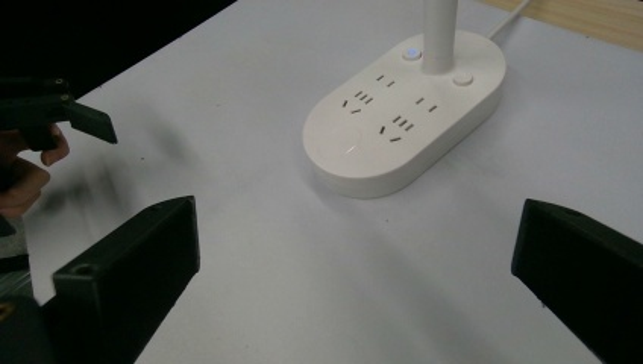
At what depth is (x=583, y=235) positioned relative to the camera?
0.07 metres

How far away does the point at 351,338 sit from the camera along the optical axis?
201 mm

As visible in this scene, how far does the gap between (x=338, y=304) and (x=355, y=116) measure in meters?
0.14

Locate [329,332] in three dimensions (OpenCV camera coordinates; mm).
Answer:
(6, 95, 206)

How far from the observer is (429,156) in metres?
0.24

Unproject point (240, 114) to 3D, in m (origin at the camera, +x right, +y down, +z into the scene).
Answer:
(-0.083, -0.070, 0.341)

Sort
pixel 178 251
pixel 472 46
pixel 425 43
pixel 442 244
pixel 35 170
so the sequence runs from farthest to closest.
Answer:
pixel 35 170 > pixel 472 46 > pixel 425 43 > pixel 442 244 > pixel 178 251

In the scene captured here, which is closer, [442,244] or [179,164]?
[442,244]

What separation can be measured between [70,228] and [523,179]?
0.39m

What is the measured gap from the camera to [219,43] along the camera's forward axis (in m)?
0.43

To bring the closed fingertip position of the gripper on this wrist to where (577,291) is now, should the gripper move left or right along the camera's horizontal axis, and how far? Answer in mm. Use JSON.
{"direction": "right", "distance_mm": 49}

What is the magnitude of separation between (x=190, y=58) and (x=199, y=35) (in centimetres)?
5.0

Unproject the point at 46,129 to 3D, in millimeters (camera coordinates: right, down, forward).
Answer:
(-227, -43, 270)

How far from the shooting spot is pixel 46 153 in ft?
0.93

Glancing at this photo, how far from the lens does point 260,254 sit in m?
0.25

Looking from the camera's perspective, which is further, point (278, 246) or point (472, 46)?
point (472, 46)

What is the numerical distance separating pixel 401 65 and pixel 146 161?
26.6 cm

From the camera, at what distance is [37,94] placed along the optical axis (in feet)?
0.85

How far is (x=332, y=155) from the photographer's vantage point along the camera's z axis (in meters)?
0.24

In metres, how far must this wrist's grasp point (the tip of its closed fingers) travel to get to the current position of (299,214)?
0.15

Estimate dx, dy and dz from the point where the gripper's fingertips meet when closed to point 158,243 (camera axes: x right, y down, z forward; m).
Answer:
(-0.045, 0.007, -0.039)

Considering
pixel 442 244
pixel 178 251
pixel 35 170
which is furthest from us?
pixel 35 170

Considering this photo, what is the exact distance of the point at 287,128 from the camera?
12.32 inches

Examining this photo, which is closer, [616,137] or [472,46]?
[616,137]

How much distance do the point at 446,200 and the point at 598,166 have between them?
0.329ft

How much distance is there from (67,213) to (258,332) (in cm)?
24.8

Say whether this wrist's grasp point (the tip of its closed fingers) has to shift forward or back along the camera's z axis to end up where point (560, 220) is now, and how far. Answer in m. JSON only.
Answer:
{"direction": "back", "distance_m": 0.036}
